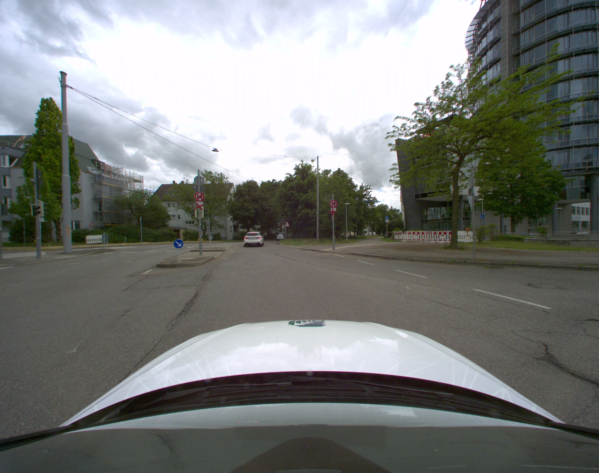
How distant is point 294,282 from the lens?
6.59 metres

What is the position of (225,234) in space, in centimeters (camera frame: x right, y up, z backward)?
(-1834, 17, -5282)

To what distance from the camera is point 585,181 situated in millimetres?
39030

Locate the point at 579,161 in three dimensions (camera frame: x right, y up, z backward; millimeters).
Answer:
(42361, 11235, -34401)

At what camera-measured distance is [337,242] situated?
2261 centimetres

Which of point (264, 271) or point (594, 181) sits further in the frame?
point (594, 181)

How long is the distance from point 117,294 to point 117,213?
126 ft

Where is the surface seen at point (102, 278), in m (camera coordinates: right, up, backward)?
(-6.92, -1.46, -7.73)

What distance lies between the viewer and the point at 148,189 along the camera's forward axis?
35501mm

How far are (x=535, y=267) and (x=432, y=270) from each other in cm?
442

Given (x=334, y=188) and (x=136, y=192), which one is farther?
(x=136, y=192)

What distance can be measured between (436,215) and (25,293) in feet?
158

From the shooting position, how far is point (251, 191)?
4236cm

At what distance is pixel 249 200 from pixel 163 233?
14991 millimetres

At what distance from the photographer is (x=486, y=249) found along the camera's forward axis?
13094 mm

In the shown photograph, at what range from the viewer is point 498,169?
46.9 feet

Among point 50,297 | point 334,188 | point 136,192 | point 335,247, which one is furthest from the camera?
point 136,192

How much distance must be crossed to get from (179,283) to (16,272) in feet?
25.6

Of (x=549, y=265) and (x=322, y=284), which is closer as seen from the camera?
(x=322, y=284)

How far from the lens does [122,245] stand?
82.1ft

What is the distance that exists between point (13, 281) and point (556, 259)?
20.8 m

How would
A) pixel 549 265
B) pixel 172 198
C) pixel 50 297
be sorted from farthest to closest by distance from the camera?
pixel 172 198, pixel 549 265, pixel 50 297

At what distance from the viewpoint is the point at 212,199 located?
141 ft
